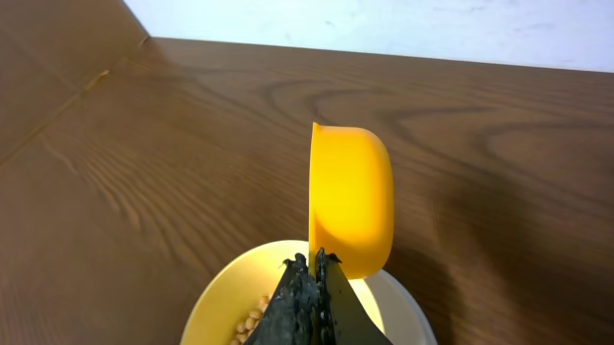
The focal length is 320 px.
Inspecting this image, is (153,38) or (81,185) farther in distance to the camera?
(153,38)

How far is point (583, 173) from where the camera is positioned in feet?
0.799

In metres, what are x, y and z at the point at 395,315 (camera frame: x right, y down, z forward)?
(0.054, 0.088, 0.195)

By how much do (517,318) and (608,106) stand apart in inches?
7.92

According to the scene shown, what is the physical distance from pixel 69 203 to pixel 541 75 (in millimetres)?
619

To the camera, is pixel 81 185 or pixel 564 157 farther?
pixel 81 185

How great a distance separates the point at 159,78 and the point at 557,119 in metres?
0.628

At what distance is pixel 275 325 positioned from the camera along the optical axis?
62 mm

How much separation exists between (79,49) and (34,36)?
2.99 inches

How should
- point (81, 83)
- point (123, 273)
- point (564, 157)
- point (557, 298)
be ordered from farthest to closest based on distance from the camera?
point (81, 83) > point (123, 273) > point (564, 157) > point (557, 298)

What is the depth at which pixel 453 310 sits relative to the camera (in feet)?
0.722

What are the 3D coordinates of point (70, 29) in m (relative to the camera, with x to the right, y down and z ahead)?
(-0.508, -0.306, 0.673)

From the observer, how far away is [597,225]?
0.220 meters

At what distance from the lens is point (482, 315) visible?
212 millimetres

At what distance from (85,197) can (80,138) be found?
0.187 m

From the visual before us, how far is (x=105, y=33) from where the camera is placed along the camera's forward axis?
722 millimetres

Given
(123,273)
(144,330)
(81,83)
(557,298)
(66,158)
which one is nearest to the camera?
(557,298)

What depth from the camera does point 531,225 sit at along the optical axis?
234mm

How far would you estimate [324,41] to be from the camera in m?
0.465

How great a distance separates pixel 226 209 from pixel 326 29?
28.2cm

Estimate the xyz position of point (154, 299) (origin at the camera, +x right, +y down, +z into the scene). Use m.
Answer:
(-0.150, 0.125, 0.311)

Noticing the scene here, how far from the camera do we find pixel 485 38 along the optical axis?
1.071 feet

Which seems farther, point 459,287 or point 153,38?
point 153,38
